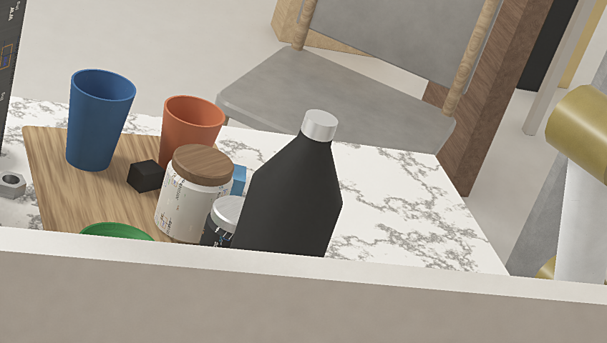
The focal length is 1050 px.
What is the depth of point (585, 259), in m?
1.067
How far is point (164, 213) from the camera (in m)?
1.248
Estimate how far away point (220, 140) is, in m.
1.507
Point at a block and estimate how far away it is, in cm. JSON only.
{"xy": [145, 176], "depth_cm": 131.2}
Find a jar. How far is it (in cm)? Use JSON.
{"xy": [192, 191], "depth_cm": 121.8}
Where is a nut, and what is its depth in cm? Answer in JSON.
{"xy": [11, 185], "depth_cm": 123.3}
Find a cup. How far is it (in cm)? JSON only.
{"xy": [186, 131], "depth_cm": 132.5}
